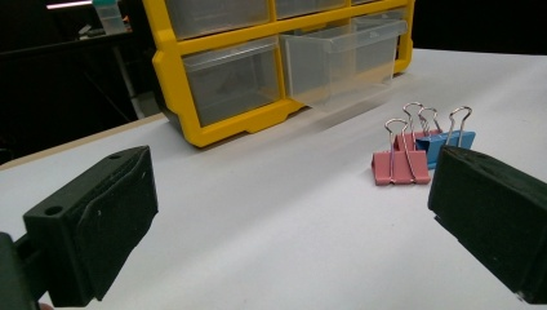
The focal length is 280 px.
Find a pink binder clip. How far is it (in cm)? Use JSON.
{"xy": [399, 165], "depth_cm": 23.3}
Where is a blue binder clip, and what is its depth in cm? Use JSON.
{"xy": [458, 138], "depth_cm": 23.3}
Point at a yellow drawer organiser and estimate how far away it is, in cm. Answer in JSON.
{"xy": [266, 115], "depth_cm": 35.1}
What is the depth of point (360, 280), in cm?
16.0
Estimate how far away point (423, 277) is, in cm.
15.7
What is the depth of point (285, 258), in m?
0.180
